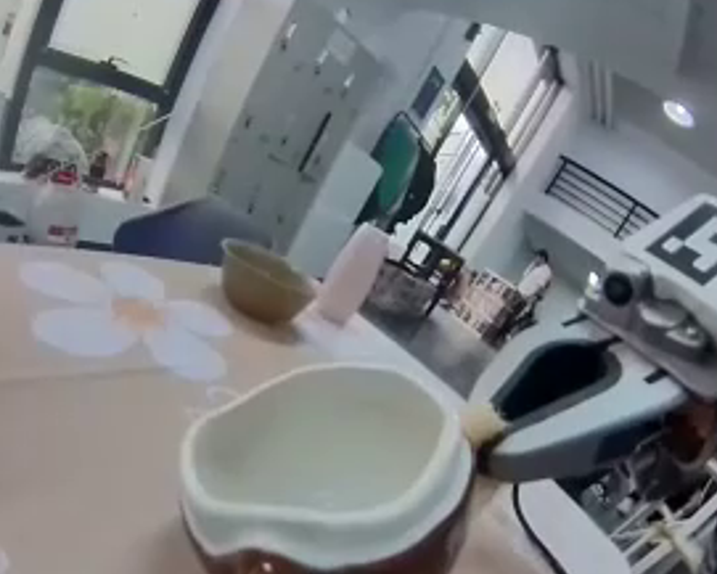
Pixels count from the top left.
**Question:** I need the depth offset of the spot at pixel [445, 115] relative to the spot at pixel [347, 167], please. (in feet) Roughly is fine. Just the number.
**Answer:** 4

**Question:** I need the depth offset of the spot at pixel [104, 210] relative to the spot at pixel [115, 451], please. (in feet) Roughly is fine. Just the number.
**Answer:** 6

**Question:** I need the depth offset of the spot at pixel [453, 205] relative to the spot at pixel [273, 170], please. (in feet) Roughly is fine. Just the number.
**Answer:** 9

